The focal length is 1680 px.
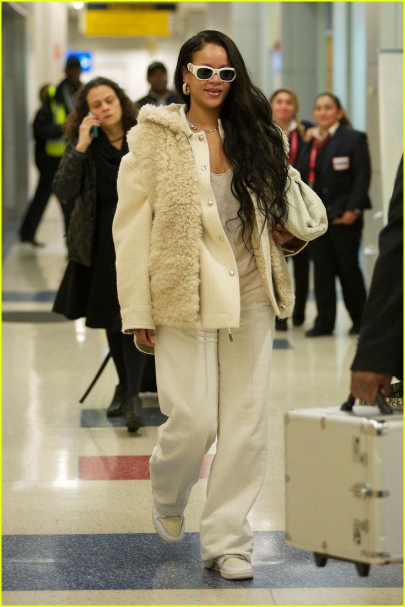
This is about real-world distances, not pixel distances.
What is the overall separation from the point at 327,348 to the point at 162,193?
7.80 meters

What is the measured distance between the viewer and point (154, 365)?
9898mm

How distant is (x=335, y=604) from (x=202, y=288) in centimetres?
115

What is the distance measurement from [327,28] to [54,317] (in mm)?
12779

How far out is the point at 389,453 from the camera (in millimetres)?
4171

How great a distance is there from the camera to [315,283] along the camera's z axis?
1437 cm

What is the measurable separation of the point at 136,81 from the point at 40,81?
28354mm

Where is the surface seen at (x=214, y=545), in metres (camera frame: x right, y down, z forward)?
(0.04, 0.84, 5.87)

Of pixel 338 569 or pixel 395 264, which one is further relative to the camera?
pixel 338 569

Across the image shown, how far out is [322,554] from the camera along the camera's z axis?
447 centimetres

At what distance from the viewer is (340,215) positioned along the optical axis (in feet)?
45.6

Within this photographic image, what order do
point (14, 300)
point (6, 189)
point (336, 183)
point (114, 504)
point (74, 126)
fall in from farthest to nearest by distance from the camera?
1. point (6, 189)
2. point (14, 300)
3. point (336, 183)
4. point (74, 126)
5. point (114, 504)

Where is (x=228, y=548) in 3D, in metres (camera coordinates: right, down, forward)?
(0.09, 0.86, 5.87)

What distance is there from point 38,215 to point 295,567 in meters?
18.9

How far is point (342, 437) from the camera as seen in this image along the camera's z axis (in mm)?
4292

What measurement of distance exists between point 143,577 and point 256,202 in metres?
1.37

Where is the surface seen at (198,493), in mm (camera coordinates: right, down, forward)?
(-16, 858, 7593)

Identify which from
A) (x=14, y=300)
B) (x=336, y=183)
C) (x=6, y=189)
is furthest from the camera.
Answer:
(x=6, y=189)

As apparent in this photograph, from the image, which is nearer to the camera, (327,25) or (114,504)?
(114,504)

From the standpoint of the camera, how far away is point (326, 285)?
1425 centimetres

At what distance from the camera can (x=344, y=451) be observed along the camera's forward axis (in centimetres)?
429

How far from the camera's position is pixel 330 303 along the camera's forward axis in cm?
1431
